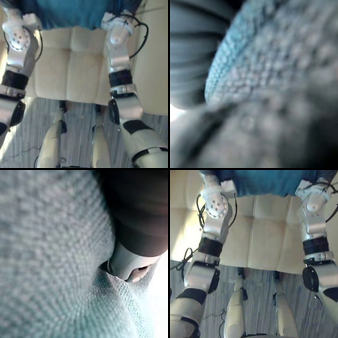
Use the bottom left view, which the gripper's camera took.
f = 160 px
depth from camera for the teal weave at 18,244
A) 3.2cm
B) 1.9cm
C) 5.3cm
C
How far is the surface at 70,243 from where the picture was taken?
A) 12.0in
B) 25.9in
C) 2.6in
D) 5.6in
C
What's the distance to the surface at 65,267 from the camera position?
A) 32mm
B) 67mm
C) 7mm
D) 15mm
B
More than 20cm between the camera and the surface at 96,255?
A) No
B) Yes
A
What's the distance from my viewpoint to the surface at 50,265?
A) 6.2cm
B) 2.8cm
A
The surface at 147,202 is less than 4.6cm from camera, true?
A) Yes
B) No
B
